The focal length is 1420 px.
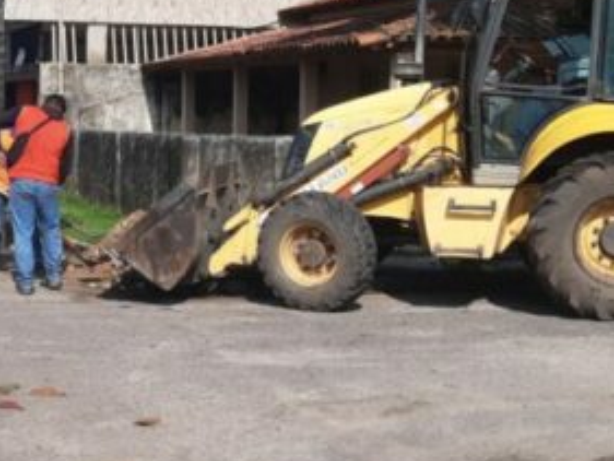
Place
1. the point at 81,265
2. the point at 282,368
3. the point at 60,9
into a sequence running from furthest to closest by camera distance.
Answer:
the point at 60,9 > the point at 81,265 > the point at 282,368

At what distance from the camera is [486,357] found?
9.31m

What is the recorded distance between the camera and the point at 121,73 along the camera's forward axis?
28053 millimetres

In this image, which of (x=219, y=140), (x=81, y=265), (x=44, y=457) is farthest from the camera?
(x=219, y=140)

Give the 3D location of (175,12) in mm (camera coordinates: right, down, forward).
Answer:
(-2621, -4378, 28145)

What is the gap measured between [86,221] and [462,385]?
11.2m

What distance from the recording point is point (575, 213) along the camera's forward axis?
10663mm

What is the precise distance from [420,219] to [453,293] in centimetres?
125

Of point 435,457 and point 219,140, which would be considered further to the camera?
point 219,140

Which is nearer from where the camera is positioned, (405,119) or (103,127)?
(405,119)

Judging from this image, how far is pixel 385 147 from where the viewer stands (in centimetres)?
1124

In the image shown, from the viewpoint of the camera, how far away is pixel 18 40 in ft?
109

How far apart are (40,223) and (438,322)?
380 centimetres

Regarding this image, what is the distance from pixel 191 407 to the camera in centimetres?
768

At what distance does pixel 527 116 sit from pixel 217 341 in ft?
10.2

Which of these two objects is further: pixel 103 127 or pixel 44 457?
pixel 103 127

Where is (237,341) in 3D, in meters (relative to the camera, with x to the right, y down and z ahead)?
(-0.48, 0.76, 9.70)

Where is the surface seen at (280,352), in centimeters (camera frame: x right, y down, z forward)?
(-18, 80, 933)

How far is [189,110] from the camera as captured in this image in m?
26.8

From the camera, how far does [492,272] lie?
13.5 metres

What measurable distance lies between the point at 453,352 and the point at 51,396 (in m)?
2.88

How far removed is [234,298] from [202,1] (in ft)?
57.2

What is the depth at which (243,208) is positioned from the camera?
11317 mm
